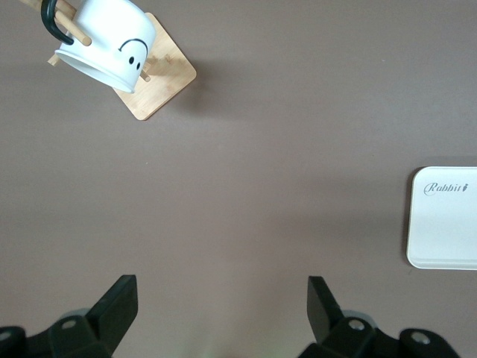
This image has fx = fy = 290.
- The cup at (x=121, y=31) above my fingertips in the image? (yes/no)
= Yes.
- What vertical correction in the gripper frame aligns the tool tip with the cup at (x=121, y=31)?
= 0.217 meters up.
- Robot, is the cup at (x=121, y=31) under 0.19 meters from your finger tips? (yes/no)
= No.
